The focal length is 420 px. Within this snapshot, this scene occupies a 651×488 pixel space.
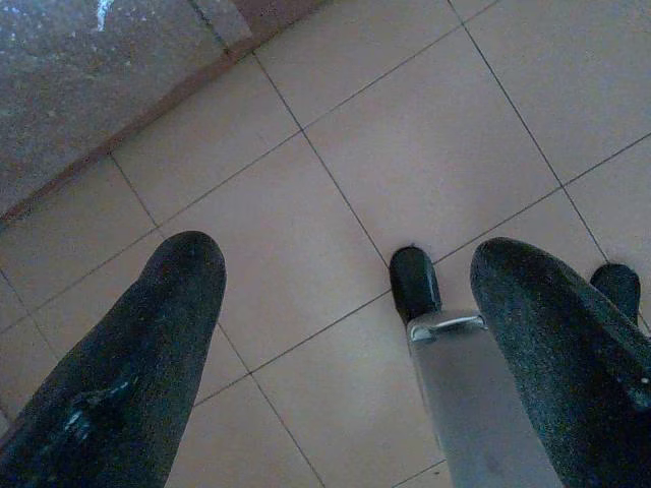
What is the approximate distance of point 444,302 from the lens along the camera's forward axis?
674 mm

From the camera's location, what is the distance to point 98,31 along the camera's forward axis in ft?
1.283

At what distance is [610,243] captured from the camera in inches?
24.80

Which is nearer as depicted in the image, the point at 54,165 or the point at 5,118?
the point at 5,118

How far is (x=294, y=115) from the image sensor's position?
2.169 ft

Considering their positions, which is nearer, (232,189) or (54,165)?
(54,165)

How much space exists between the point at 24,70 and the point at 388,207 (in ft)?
1.575

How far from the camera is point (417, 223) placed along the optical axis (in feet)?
2.161

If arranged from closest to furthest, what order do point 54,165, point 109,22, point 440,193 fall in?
point 109,22 → point 54,165 → point 440,193

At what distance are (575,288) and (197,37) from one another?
0.523 meters

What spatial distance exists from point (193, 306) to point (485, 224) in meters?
0.627

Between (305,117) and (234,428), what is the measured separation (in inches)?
21.82

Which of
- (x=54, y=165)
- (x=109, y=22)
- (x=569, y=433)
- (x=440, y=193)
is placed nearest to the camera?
(x=569, y=433)

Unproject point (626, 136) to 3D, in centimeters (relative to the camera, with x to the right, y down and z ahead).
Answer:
(43.9, -15.9, 60.8)

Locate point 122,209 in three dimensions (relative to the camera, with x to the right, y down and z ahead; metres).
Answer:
(-0.354, -0.059, 0.704)

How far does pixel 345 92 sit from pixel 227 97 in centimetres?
19.1

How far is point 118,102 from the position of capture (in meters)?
0.501

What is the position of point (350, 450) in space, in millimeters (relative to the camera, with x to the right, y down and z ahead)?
(36, 359, 715)

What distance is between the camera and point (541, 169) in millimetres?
625

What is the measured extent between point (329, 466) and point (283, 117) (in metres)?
0.600

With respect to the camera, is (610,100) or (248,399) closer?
(610,100)

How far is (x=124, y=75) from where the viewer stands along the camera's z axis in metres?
0.469

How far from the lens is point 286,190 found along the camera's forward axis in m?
0.676
